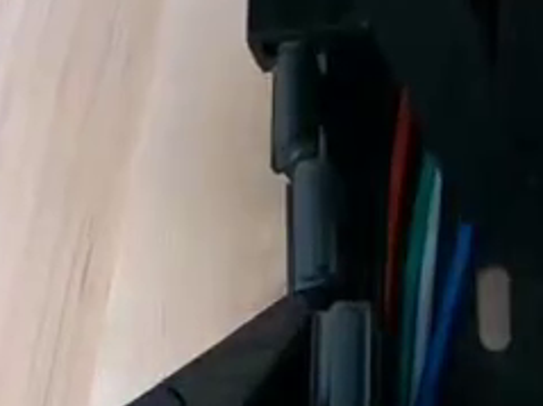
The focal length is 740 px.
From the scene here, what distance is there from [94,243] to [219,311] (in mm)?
25

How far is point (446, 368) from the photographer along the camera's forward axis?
0.09 m

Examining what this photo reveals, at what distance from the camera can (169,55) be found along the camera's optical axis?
0.14 metres

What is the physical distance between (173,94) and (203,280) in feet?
0.11

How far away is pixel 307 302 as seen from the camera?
8.6 centimetres

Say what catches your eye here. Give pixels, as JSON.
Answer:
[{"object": "blue wire", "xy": [457, 282]}]

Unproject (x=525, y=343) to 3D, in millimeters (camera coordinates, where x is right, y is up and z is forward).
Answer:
(31, -18, 87)

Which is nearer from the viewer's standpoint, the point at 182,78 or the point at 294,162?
the point at 294,162

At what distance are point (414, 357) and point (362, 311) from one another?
0.01m

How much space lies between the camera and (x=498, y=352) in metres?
0.09

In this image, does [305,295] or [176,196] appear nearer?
[305,295]

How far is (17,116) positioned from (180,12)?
34 millimetres

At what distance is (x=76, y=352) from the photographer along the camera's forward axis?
0.412 ft

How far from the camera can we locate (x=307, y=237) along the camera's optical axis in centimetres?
8.6

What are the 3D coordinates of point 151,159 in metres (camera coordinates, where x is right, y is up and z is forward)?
(-0.019, 0.007, 0.130)

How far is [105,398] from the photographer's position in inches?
4.79

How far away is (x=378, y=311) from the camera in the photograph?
8.9 centimetres

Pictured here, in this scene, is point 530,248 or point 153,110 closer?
point 530,248
